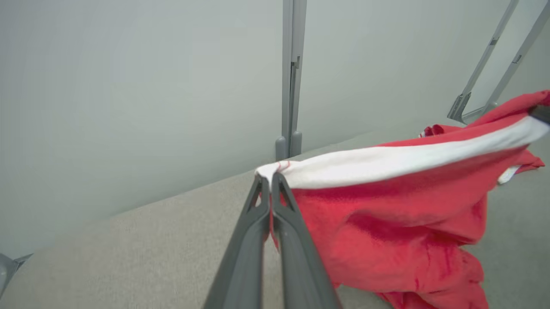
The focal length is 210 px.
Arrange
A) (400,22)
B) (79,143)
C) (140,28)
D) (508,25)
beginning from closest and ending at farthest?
(140,28) < (79,143) < (400,22) < (508,25)

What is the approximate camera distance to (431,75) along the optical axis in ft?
3.002

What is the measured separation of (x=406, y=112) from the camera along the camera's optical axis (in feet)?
3.298

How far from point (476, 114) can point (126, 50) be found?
5.230ft

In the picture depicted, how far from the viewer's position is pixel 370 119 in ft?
3.050

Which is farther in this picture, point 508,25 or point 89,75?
point 508,25

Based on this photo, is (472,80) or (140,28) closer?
(140,28)

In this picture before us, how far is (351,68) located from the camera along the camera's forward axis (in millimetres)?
725

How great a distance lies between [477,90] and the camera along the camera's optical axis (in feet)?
3.563

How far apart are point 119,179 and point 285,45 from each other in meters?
0.609

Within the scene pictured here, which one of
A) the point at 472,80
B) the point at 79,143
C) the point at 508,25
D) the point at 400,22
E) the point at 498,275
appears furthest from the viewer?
the point at 472,80

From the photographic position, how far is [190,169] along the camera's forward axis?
0.684 m

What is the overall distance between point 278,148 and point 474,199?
0.646 metres

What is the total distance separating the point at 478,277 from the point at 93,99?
736mm

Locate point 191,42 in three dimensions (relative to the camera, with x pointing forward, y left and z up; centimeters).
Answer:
(48.5, 19.8, 28.1)

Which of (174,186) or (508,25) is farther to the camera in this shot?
(508,25)

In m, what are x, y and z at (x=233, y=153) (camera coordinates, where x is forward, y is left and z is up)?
(0.720, 0.147, 0.032)

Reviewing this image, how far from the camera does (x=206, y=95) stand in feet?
1.867

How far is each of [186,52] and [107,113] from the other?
0.239 meters

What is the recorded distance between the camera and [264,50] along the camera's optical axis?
567mm

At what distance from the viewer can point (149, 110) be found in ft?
1.740

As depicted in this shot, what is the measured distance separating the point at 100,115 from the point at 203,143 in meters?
0.257

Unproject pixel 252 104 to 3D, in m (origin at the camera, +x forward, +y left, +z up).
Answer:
(0.644, 0.074, 0.178)
